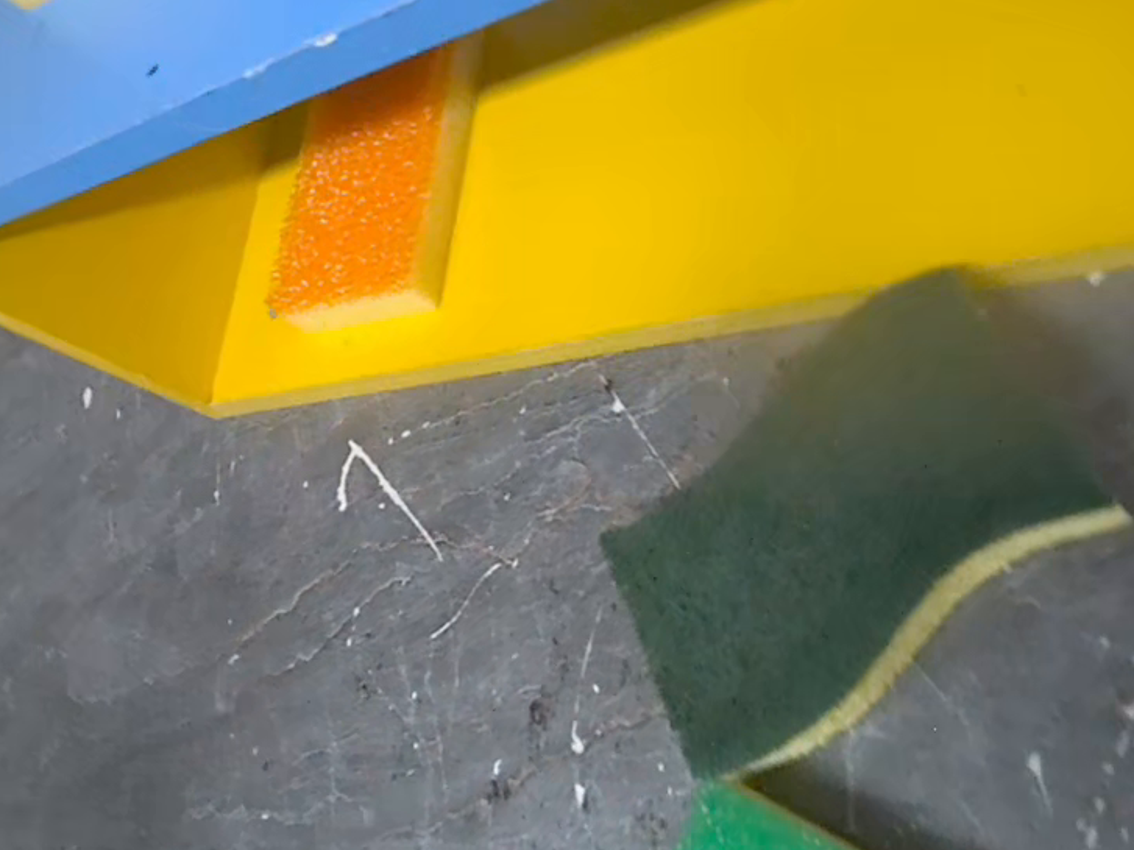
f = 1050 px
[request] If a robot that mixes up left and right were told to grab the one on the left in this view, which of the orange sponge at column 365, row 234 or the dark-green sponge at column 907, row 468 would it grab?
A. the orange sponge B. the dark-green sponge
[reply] B. the dark-green sponge
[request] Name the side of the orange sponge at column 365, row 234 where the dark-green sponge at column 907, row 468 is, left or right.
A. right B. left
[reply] A. right
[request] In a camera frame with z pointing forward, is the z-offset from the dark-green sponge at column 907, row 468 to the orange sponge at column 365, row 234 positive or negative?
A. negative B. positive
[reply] B. positive
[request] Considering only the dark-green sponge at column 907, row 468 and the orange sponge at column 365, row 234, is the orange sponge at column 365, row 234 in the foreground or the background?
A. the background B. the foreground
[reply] A. the background
